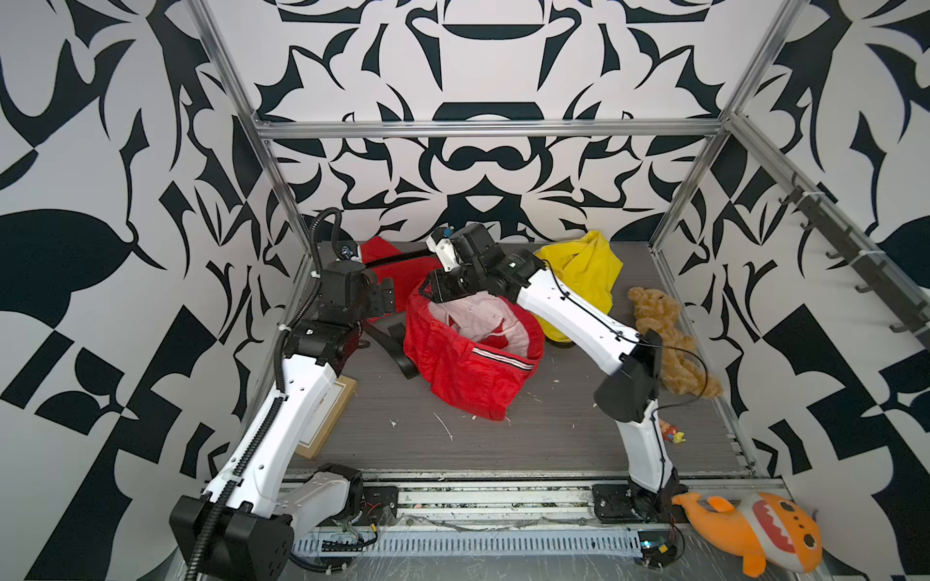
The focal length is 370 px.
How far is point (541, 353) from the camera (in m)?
0.780
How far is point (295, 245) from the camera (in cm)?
122.8
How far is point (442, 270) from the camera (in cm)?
70.8
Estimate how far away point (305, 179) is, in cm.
107.7
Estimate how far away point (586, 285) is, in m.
1.051
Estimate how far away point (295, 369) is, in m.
0.479
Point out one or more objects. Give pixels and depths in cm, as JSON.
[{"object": "brown teddy bear", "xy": [655, 310], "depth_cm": 97.3}]
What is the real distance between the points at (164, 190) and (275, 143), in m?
0.374
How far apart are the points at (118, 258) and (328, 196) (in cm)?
58.7
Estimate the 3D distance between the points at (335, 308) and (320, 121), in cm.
62.2
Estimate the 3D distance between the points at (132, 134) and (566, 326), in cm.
77.4
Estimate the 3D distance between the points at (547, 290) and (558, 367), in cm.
45.4
